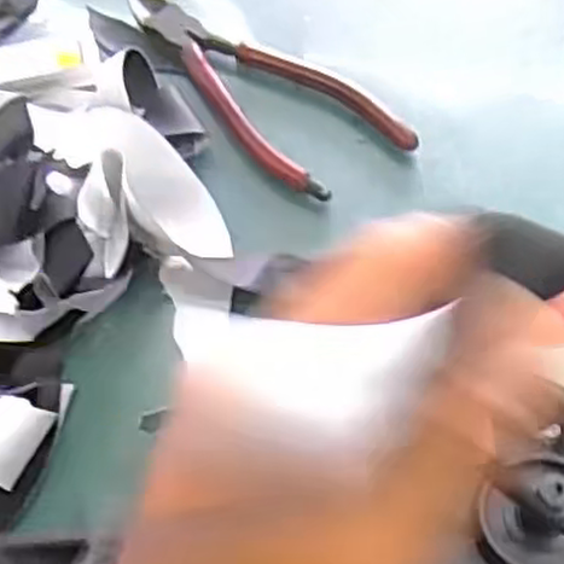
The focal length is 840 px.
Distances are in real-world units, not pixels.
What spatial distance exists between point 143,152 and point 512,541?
0.783 ft

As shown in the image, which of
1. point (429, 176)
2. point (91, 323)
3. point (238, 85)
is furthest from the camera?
point (238, 85)

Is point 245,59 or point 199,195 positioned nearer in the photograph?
point 199,195

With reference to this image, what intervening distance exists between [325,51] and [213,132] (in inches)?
3.05

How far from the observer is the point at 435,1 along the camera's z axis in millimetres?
456

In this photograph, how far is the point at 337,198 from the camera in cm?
39.1

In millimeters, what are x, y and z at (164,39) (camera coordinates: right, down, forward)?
(-56, -117, 442)

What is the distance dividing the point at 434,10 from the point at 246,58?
102 mm

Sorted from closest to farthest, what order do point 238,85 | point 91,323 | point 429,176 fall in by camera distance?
point 91,323 < point 429,176 < point 238,85

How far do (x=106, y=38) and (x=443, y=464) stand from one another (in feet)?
1.18

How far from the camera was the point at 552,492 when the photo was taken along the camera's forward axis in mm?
230

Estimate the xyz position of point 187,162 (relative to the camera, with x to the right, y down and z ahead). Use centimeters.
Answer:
(-4.1, -5.3, 39.8)

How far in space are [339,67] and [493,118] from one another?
82 mm

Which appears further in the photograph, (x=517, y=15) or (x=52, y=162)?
(x=517, y=15)

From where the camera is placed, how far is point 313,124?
41.7cm

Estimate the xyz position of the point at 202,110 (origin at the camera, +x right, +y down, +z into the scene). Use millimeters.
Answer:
(-36, -79, 414)

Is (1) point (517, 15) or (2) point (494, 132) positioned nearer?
(2) point (494, 132)

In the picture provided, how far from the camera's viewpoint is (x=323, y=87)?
16.83 inches

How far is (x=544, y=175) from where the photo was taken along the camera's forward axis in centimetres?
38.3

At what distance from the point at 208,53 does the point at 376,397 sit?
1.139 feet

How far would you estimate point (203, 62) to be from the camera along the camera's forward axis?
0.43m

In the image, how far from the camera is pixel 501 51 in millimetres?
432

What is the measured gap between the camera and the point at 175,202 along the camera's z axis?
387 mm
